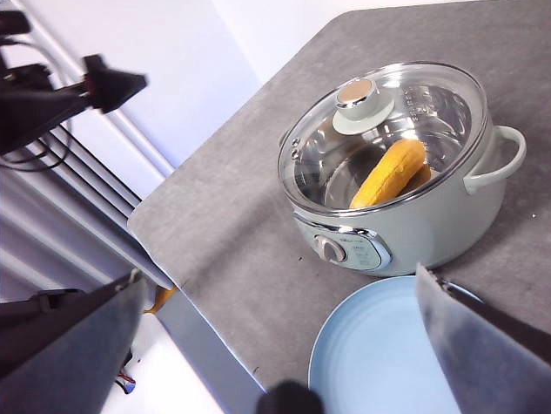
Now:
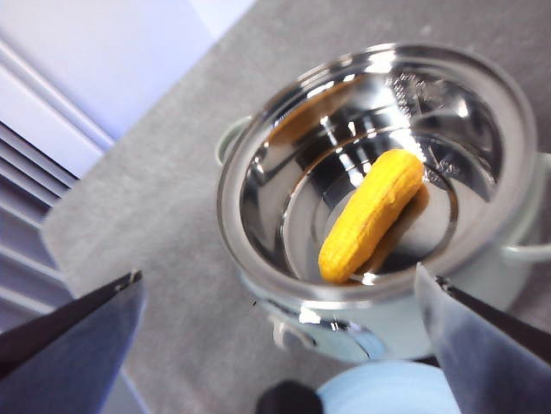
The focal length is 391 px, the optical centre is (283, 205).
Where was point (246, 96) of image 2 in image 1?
[294, 119]
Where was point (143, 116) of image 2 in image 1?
[210, 137]
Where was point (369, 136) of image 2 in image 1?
[388, 135]
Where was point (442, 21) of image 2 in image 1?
[449, 59]
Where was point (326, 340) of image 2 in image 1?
[353, 248]
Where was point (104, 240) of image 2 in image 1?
[180, 225]
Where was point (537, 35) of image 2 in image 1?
[519, 65]
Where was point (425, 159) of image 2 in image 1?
[427, 148]
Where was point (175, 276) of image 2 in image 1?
[238, 245]
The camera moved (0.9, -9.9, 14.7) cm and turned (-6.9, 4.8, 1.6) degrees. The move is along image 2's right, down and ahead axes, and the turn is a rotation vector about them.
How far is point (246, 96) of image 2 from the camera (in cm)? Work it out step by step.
Match in image 1: (294, 119)
Lens distortion: small
Without the rotation = (294, 119) rotated by (6.9, -4.8, -1.6) degrees = (258, 68)
Disparity in y = 68 - 96 = -28 px
Pixels from centre = 68 - 205 = -137 px
Depth = (focal length * move down - pixels from centre * move ahead) / disparity = (391 * (-9.9) - (-137) * 14.7) / (-28) = (-3870.9 - (-2013.9)) / (-28) = -1857 / (-28) = 66.3 cm
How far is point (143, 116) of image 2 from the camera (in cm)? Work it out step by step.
Match in image 1: (210, 137)
Lens distortion: small
Without the rotation = (210, 137) rotated by (6.9, -4.8, -1.6) degrees = (170, 88)
Disparity in y = 88 - 116 = -28 px
Pixels from centre = 88 - 205 = -117 px
Depth = (focal length * move down - pixels from centre * move ahead) / disparity = (391 * (-9.9) - (-117) * 14.7) / (-28) = (-3870.9 - (-1719.9)) / (-28) = -2151 / (-28) = 76.8 cm
